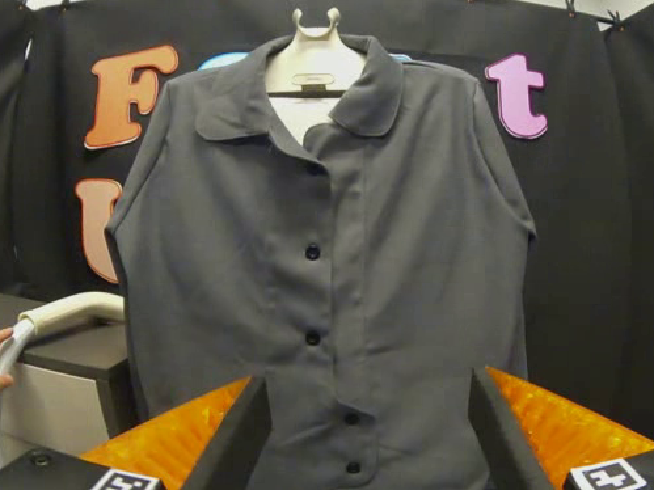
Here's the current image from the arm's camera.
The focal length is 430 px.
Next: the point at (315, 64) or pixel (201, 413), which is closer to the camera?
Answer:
Pixel (201, 413).
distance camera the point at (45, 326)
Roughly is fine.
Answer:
~486 millimeters.
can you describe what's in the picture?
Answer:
a dark grey collared shirt hangs in front of a black curtain with colourful letters, with two orange gripper fingers at the bottom and a pale curved handle off to the left.
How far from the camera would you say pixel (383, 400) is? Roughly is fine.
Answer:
~406 millimeters.
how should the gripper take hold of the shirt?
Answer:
gently pinch the fabric, avoiding the buttons
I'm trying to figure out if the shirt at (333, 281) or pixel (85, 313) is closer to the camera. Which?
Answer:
The shirt at (333, 281).
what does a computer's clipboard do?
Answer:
it temporarily holds whatever you copy or cut so you can paste it somewhere else.
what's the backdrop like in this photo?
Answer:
it's a black curtain with some colourful letter cutouts on it.
